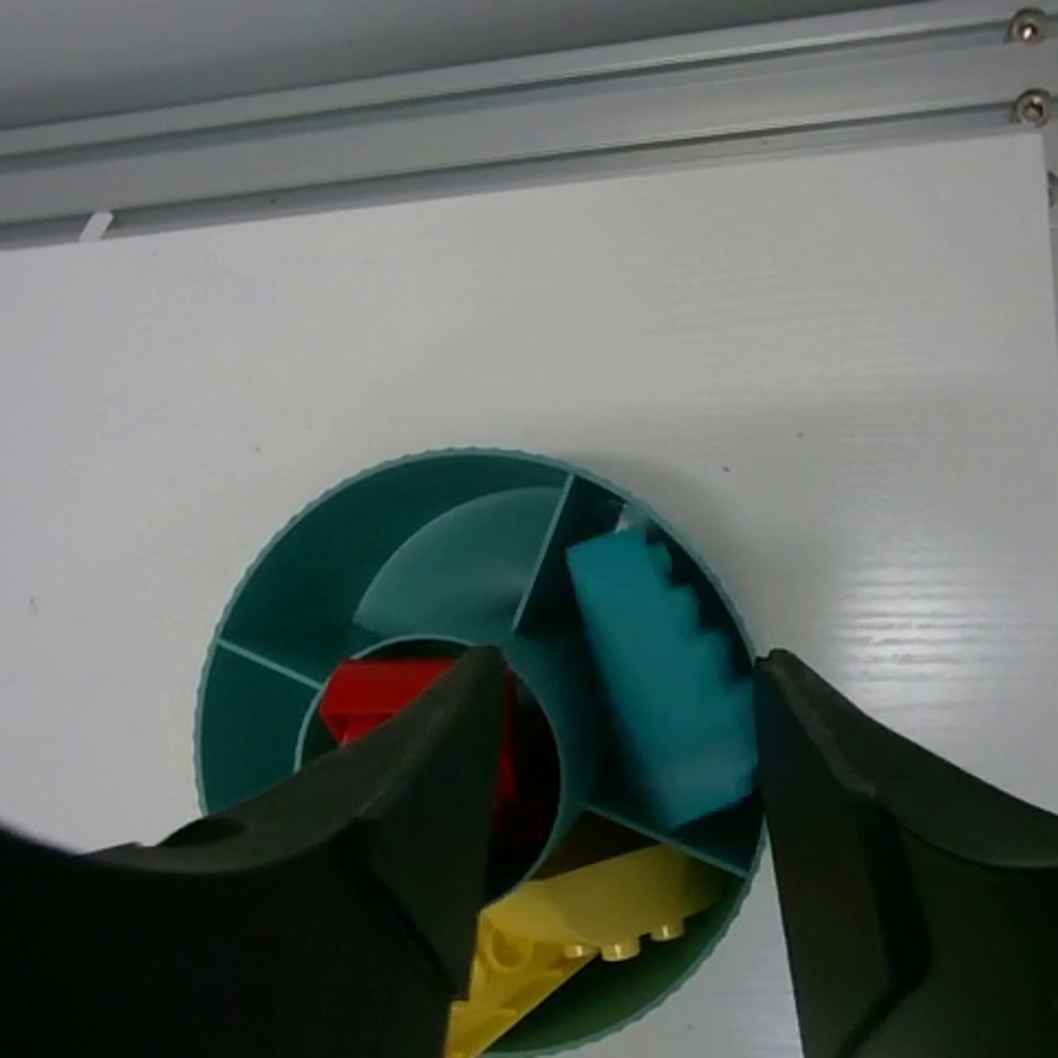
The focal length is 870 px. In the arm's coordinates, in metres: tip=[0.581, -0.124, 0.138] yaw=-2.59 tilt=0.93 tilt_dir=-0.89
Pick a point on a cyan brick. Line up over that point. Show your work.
Cyan brick: at (662, 673)
Where the gripper would land: (659, 652)
Gap right in the picture: about 0.000 m
Gap up in the picture: about -0.004 m
Picture right, in the arm's axes = (cos(yaw), sin(yaw)) = (cos(-2.59), sin(-2.59)) = (-0.852, -0.524)
Picture up, in the arm's axes = (-sin(yaw), cos(yaw)) = (0.524, -0.852)
Move = gap right * picture right + gap up * picture up = 0.000 * (-0.852, -0.524) + (-0.004) * (0.524, -0.852) = (-0.002, 0.003) m
Target = tip + move = (0.581, -0.124) + (-0.002, 0.003) = (0.579, -0.121) m
Distance to move = sqrt((-0.002)^2 + 0.003^2) = 0.004 m
Lined up before the move (within 0.02 m)? 0.004 < 0.02, so yes
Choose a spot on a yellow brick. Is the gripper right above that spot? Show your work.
Yellow brick: at (563, 937)
Where the gripper would land: (659, 652)
Gap right in the picture: about -0.026 m
Gap up in the picture: about -0.066 m
Picture right, in the arm's axes = (cos(yaw), sin(yaw)) = (cos(-2.59), sin(-2.59)) = (-0.852, -0.524)
Picture up, in the arm's axes = (-sin(yaw), cos(yaw)) = (0.524, -0.852)
Move = gap right * picture right + gap up * picture up = -0.026 * (-0.852, -0.524) + (-0.066) * (0.524, -0.852) = (-0.012, 0.070) m
Target = tip + move = (0.581, -0.124) + (-0.012, 0.070) = (0.569, -0.054) m
Distance to move = sqrt((-0.012)^2 + 0.070^2) = 0.071 m
Lined up (within 0.02 m)? 0.071 >= 0.02, so no
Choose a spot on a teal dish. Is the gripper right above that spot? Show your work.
Teal dish: at (221, 662)
Where the gripper would land: (659, 652)
Gap right in the picture: about -0.118 m
Gap up in the picture: about -0.005 m
Picture right, in the arm's axes = (cos(yaw), sin(yaw)) = (cos(-2.59), sin(-2.59)) = (-0.852, -0.524)
Picture up, in the arm's axes = (-sin(yaw), cos(yaw)) = (0.524, -0.852)
Move = gap right * picture right + gap up * picture up = -0.118 * (-0.852, -0.524) + (-0.005) * (0.524, -0.852) = (0.098, 0.066) m
Target = tip + move = (0.581, -0.124) + (0.098, 0.066) = (0.679, -0.058) m
Distance to move = sqrt(0.098^2 + 0.066^2) = 0.118 m
Lined up (within 0.02 m)? 0.118 >= 0.02, so no
